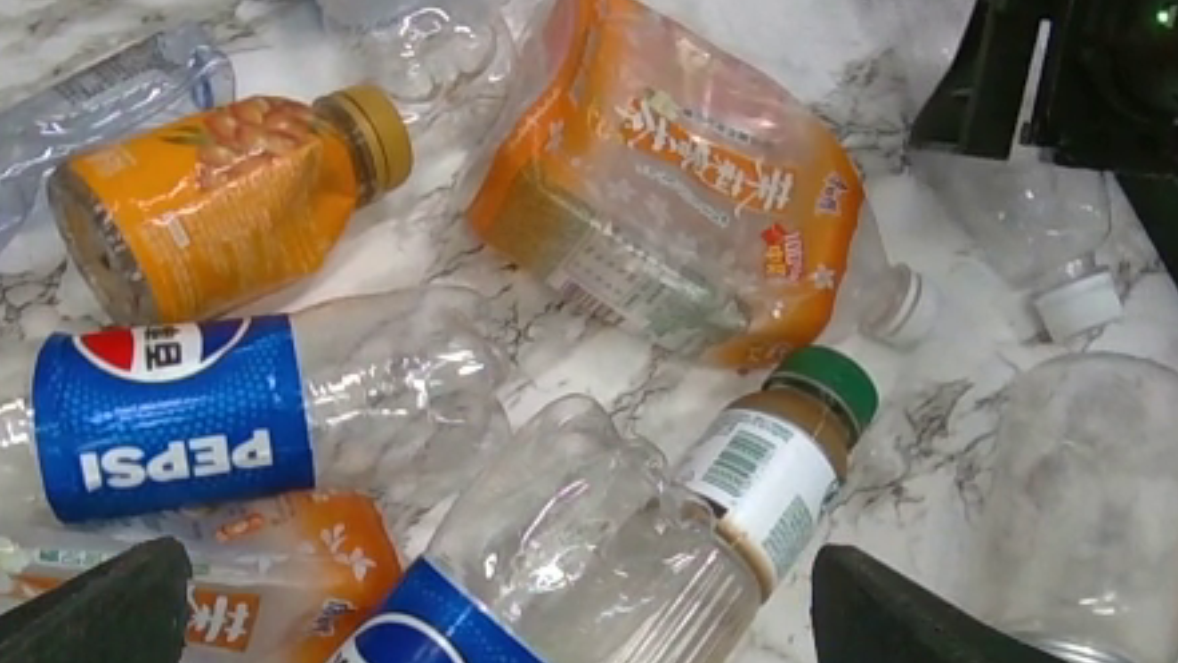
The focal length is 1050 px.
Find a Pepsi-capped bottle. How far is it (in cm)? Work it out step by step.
Position in the image: (351, 394)
Endpoints: (85, 331), (106, 517)
Size in pixels = √((106 - 85)² + (517 - 331)²) = 187 px
True size ≈ 5.6 cm
Depth = focal length × true size / size in pixels = 1050 × 5.6 / 187 = 31.4 cm
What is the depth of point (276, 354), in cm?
31.5
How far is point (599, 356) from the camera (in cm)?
40.8
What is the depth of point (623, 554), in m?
0.302
